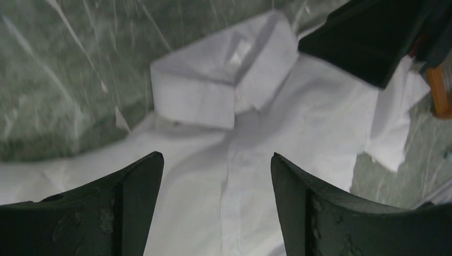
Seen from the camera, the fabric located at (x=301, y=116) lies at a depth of 0.27 metres.
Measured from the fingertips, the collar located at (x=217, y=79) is 0.14 metres away.
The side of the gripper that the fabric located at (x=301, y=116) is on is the right.
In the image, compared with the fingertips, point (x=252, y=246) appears lower.
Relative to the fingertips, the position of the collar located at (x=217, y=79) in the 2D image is higher.
